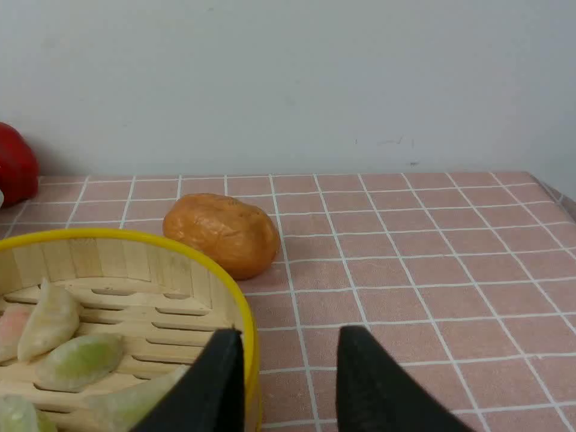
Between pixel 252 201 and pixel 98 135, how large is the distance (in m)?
0.18

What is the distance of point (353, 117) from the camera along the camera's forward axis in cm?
56.4

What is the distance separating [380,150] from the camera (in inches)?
23.00

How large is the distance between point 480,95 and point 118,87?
0.36 meters

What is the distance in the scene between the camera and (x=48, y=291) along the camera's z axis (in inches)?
13.50

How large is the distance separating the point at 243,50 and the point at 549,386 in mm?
381

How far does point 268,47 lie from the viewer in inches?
20.62

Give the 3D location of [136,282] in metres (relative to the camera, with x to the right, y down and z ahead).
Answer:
(-0.112, 0.049, 0.398)

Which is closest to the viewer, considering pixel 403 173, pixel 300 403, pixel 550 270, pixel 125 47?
pixel 300 403

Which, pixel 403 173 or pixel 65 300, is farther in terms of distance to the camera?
pixel 403 173

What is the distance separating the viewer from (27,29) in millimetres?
507

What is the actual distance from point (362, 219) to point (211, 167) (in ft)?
0.61

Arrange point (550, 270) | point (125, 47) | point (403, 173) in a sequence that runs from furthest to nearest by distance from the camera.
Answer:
point (403, 173) → point (125, 47) → point (550, 270)

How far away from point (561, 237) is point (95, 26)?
45.7cm

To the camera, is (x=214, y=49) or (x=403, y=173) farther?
(x=403, y=173)

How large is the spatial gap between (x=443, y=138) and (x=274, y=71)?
19.2 cm

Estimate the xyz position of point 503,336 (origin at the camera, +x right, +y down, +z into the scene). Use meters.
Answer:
(0.143, 0.080, 0.366)

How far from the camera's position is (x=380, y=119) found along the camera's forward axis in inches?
22.27

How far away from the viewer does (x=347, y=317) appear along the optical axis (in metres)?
0.38

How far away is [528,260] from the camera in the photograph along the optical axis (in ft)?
1.45

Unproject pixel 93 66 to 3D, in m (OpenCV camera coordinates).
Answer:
(-0.189, -0.145, 0.527)

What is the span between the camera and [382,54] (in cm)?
53.1

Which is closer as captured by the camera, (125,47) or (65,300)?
(65,300)
